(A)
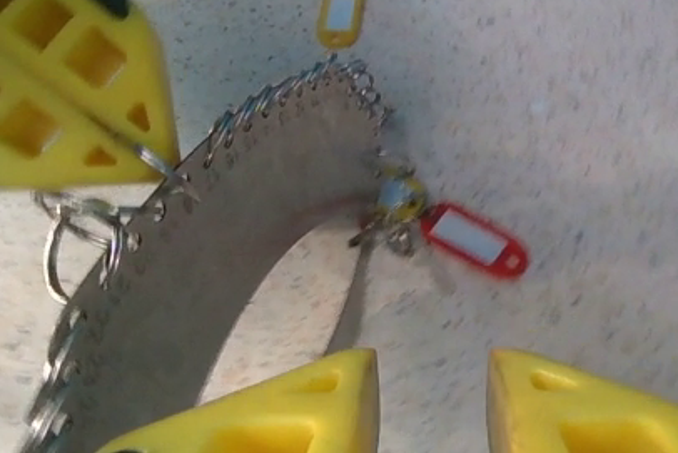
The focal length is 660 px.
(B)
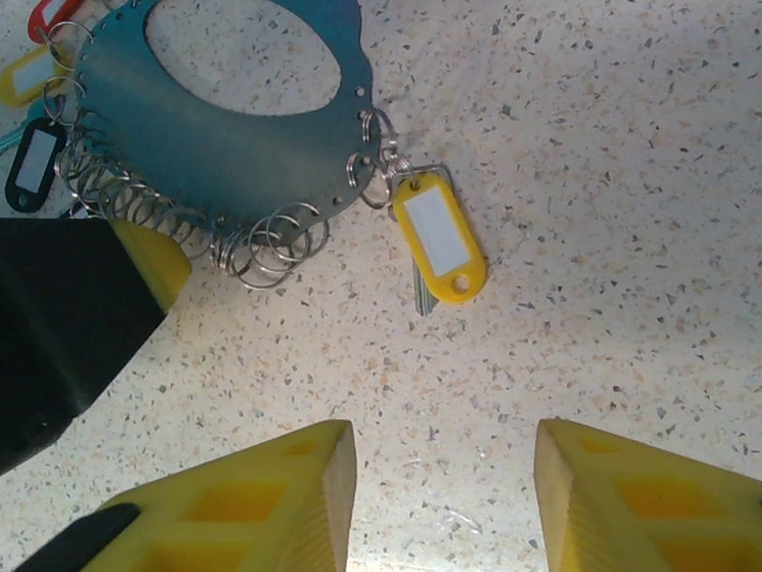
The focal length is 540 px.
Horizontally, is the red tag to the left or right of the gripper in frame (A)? Right
